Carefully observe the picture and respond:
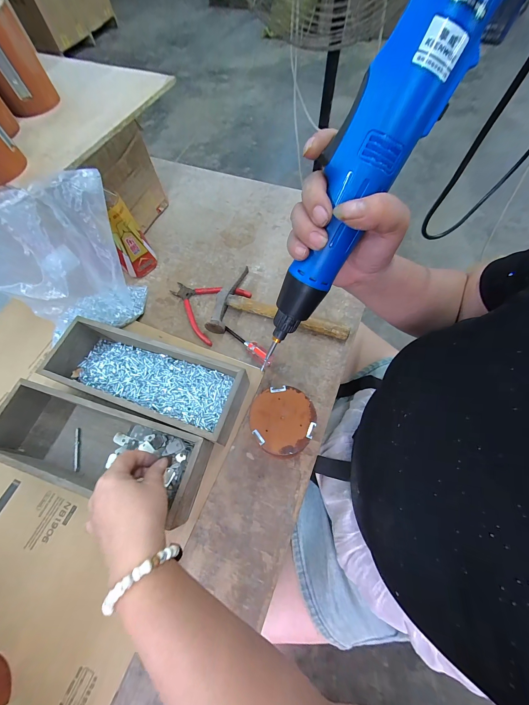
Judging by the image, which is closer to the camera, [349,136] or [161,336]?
[349,136]

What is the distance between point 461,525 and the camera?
0.161 m

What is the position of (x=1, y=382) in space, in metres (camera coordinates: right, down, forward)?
(-0.435, 0.049, 0.436)

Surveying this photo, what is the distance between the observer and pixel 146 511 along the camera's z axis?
0.742 feet

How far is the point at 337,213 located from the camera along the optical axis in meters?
0.175

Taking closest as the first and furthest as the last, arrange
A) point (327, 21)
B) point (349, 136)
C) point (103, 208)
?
point (349, 136) < point (103, 208) < point (327, 21)

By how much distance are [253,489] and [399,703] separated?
0.938 m

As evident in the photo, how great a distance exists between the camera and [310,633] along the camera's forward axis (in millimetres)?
396

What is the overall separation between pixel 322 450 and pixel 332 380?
0.353 ft

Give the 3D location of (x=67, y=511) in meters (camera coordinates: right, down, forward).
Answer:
(-0.263, 0.212, 0.354)

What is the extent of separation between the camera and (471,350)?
0.677 feet

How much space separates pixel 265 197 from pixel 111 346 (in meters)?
0.463

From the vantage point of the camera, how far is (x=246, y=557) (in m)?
0.334

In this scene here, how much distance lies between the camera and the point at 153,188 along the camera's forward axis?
0.558 metres

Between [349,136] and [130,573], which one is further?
[130,573]

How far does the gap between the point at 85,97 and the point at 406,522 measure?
69.2cm

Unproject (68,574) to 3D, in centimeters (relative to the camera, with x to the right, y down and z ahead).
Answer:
(-23.9, 27.0, 32.4)

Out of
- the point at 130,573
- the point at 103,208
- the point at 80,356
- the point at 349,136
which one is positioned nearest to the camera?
the point at 349,136

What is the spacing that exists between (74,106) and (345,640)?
34.42 inches

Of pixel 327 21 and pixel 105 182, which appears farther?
pixel 327 21

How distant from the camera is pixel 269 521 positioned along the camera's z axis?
349 millimetres

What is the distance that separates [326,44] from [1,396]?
3.666 feet

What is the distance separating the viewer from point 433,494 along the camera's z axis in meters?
0.181
